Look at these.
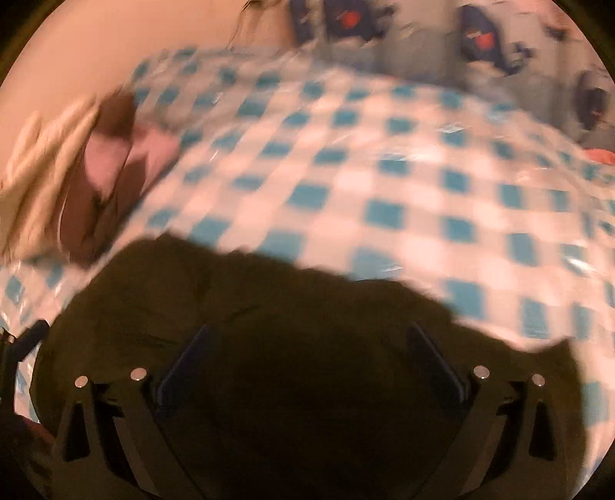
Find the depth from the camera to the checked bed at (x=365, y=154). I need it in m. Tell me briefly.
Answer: It's about 0.386 m away.
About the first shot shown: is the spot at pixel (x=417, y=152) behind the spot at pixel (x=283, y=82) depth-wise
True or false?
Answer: false
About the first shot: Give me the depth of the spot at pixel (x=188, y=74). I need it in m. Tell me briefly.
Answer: The depth is 0.418 m.
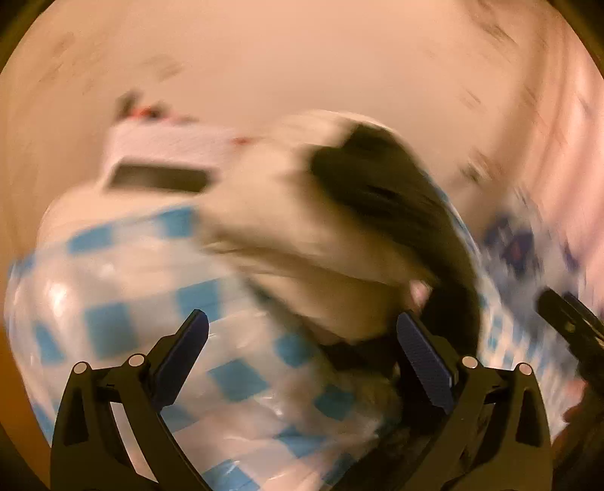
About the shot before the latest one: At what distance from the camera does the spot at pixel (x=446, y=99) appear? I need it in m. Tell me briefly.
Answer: Approximately 0.374 m.
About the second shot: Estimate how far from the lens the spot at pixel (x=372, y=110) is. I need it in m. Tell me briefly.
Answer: Looks like 0.652 m.
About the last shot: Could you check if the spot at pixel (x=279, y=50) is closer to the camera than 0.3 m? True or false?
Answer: false
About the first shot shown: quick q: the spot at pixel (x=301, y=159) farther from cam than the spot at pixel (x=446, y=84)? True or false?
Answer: false
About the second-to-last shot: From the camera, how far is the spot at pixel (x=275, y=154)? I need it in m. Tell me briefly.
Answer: Depth: 0.425 m.
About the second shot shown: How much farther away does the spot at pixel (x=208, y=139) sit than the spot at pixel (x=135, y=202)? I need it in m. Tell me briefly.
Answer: 0.087 m farther.
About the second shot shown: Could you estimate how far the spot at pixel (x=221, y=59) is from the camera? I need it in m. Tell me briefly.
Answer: Around 0.351 m.
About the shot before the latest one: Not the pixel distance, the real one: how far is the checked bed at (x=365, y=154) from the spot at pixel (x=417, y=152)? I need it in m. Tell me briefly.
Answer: Estimated: 0.097 m.
